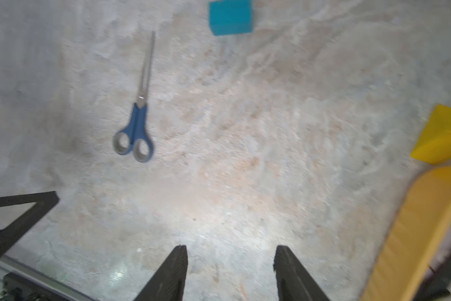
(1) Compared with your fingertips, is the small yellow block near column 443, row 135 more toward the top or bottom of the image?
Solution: Top
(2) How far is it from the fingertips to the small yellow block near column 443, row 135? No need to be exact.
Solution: About 9 in
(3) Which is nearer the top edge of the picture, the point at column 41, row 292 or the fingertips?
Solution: The fingertips
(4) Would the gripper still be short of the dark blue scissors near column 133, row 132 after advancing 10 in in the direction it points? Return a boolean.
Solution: False
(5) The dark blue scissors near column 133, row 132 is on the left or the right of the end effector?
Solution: Left
